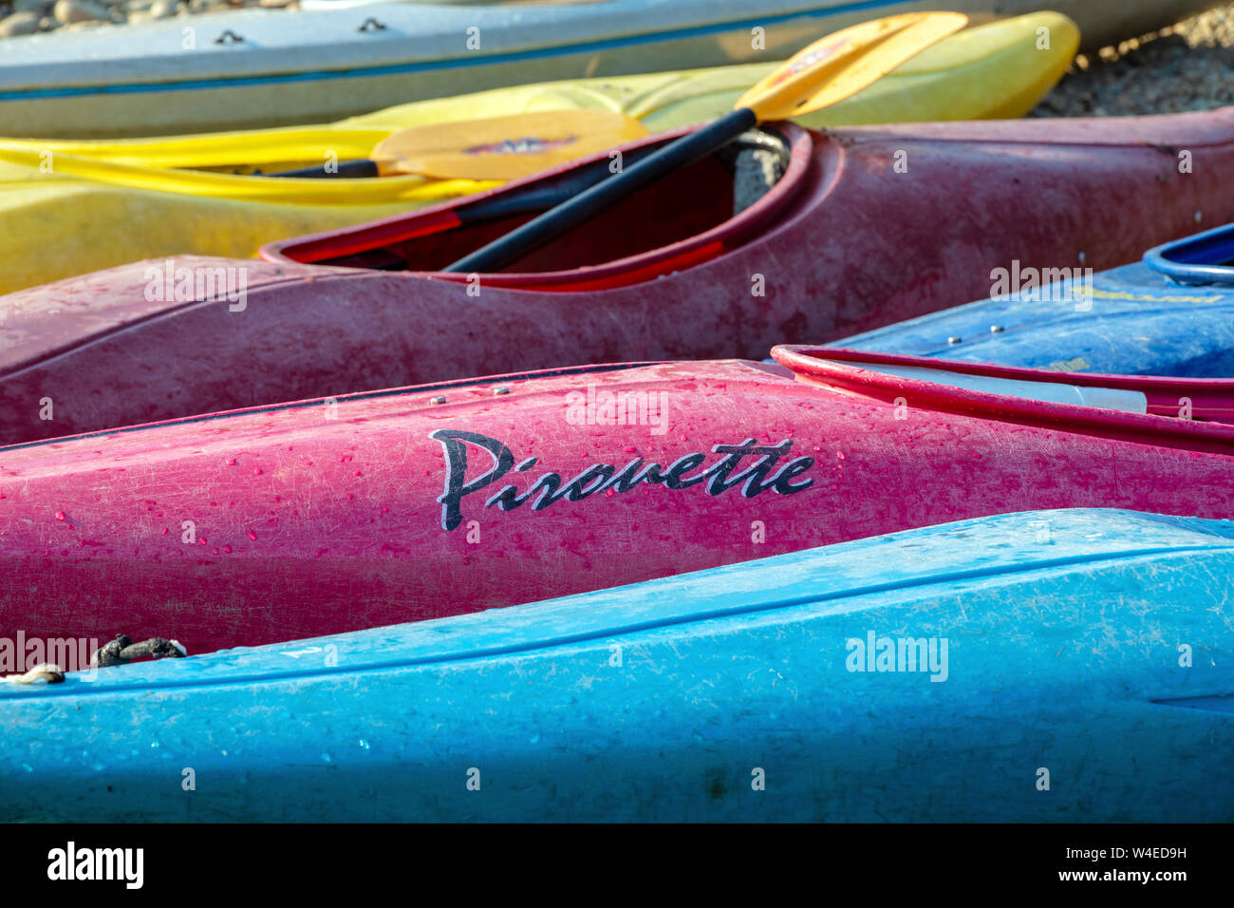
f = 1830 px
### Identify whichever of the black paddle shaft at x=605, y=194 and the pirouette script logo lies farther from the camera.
The black paddle shaft

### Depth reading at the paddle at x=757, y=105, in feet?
Roughly 9.2 ft

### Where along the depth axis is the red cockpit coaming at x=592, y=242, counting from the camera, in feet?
Roughly 9.5 ft

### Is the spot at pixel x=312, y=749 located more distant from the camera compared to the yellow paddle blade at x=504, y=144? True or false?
False

